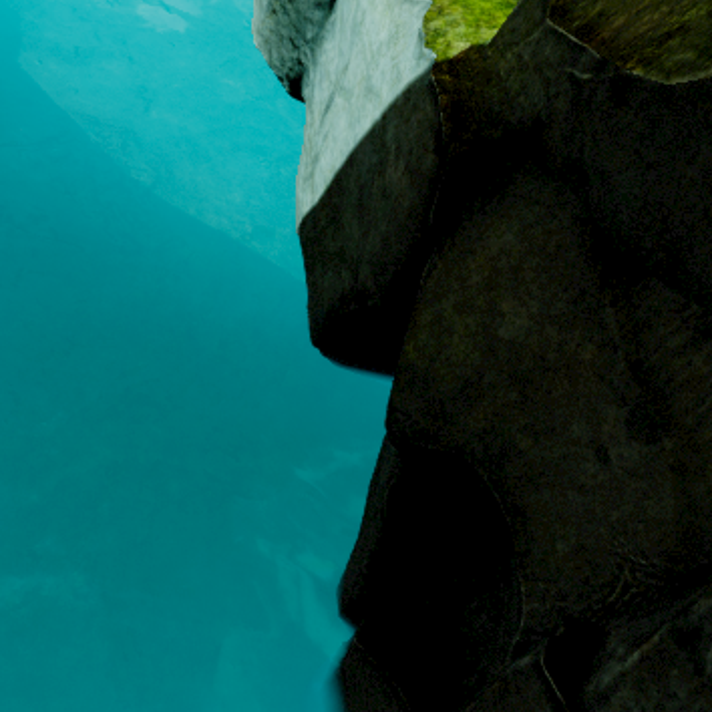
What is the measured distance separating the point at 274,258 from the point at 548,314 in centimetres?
416

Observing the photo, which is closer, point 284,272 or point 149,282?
point 149,282

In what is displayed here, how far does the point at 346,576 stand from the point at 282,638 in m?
0.74

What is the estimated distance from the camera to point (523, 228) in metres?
2.36

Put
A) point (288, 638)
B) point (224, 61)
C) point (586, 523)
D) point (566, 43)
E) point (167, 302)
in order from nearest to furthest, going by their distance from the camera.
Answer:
point (586, 523) < point (566, 43) < point (288, 638) < point (167, 302) < point (224, 61)

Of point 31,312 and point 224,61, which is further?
point 224,61

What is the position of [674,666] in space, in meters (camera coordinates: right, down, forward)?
(0.69, 0.68, 1.48)

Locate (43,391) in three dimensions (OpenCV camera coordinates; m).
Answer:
(-2.27, 0.25, 4.44)

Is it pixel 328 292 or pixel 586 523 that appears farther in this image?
pixel 328 292

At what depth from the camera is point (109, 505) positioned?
414 centimetres

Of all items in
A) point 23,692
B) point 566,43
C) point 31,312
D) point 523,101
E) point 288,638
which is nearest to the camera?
point 566,43

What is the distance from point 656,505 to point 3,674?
3.46 m

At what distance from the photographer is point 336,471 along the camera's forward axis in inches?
190

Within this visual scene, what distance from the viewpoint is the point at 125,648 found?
366cm

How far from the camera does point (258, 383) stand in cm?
509

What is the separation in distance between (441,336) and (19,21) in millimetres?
7382

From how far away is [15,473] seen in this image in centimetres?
406

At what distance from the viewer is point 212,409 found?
190 inches

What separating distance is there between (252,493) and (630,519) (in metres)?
3.12

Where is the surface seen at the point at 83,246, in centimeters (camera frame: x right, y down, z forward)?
(-239, -96, 540)

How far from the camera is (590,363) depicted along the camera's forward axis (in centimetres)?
202

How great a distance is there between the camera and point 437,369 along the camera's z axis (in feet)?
8.26

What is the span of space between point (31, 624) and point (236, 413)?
1959mm
